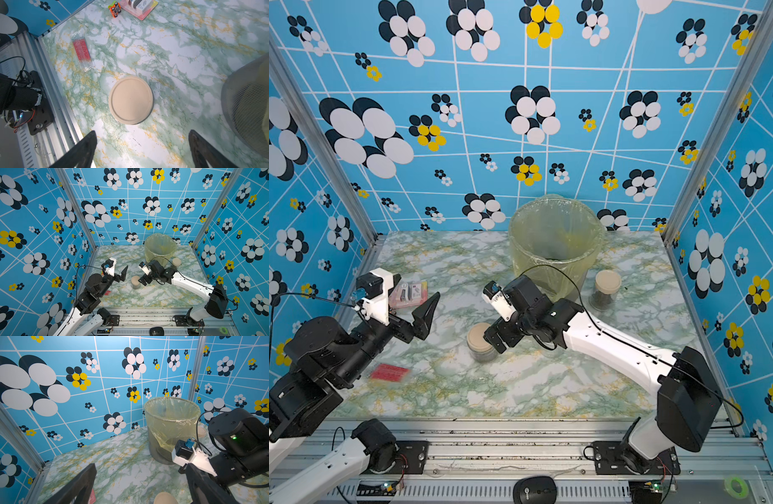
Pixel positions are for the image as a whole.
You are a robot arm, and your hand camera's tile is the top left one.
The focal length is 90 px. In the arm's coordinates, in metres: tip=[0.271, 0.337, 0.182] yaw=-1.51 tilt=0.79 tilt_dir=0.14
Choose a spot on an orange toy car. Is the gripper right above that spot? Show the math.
Orange toy car: pixel (115, 8)
Spot straight below the gripper: (145, 123)
Error right in the image ≈ -0.106 m
Error up in the image ≈ 0.374 m
Image right, in the arm's axes = (cos(yaw), sin(yaw)) = (cos(-1.51), sin(-1.51)) = (0.061, -0.998)
Image up, in the arm's axes = (-sin(yaw), cos(yaw)) = (0.998, 0.061)
Move = error right * image right + error up * image up = -0.106 * (0.061, -0.998) + 0.374 * (0.998, 0.061) = (0.367, 0.129) m
Goal = tip + move = (0.271, 0.337) + (0.367, 0.129) = (0.638, 0.466) m
Length of the move = sqrt(0.367^2 + 0.129^2) = 0.389 m
Lined up (within 0.02 m)? 0.389 >= 0.02, so no
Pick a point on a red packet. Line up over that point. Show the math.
Red packet: pixel (82, 51)
Spot straight below the gripper: (145, 123)
Error right in the image ≈ -0.224 m
Error up in the image ≈ 0.226 m
Image right, in the arm's axes = (cos(yaw), sin(yaw)) = (cos(-1.51), sin(-1.51)) = (0.061, -0.998)
Image up, in the arm's axes = (-sin(yaw), cos(yaw)) = (0.998, 0.061)
Move = error right * image right + error up * image up = -0.224 * (0.061, -0.998) + 0.226 * (0.998, 0.061) = (0.212, 0.237) m
Goal = tip + move = (0.271, 0.337) + (0.212, 0.237) = (0.483, 0.574) m
Length of the move = sqrt(0.212^2 + 0.237^2) = 0.318 m
Lined up already (within 0.02 m)? 0.318 >= 0.02, so no
